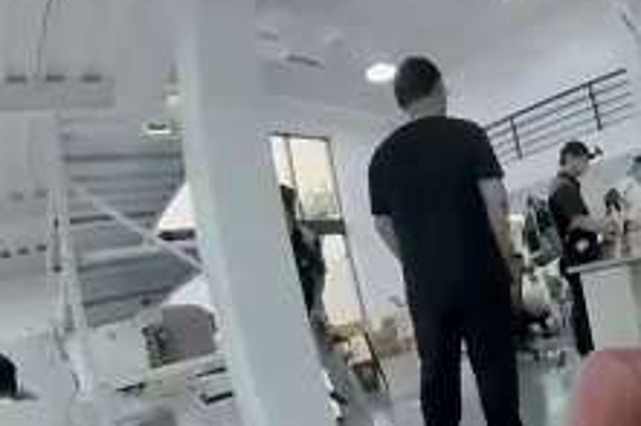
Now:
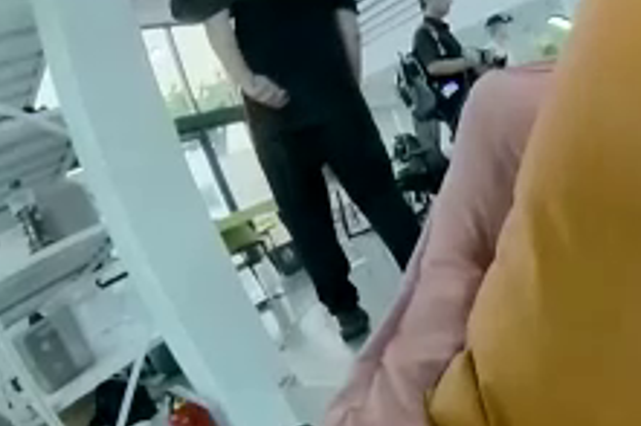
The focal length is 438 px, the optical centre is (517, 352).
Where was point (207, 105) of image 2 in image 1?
[311, 213]
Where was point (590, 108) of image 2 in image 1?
out of view
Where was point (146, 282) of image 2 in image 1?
[250, 407]
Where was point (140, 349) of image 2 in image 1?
out of view
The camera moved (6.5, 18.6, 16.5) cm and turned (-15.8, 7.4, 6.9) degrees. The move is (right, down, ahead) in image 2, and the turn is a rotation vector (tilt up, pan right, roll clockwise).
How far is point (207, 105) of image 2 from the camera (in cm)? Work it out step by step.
Match in image 1: (311, 213)
Lens distortion: too large to triangulate
Estimated depth ≈ 479.3 cm
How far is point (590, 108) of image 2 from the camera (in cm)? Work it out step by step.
Match in image 1: out of view, so can't triangulate
Estimated depth ≈ 31.4 cm
